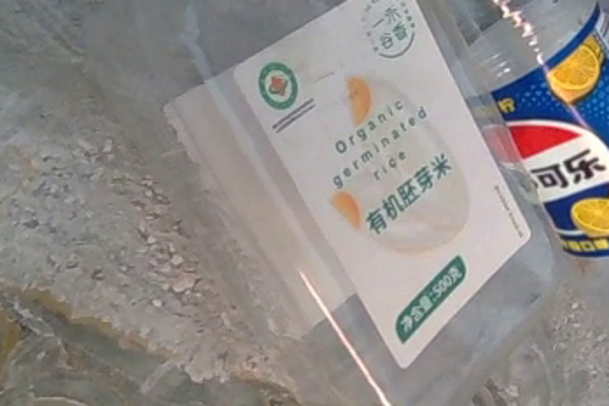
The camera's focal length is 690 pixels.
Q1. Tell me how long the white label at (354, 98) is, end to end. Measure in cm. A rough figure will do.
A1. 9 centimetres

